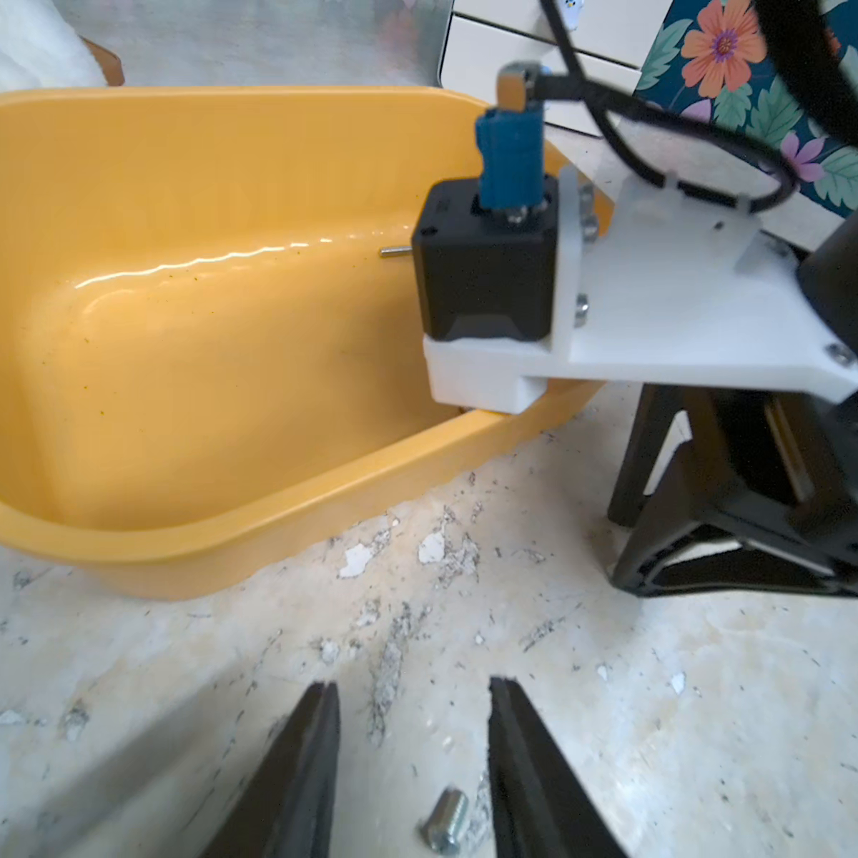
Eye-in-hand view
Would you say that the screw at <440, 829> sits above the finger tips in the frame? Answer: no
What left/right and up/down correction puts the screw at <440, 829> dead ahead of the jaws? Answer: 0.5cm to the right and 6.0cm down
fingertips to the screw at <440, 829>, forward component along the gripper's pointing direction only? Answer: 0.7cm
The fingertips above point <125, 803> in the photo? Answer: yes
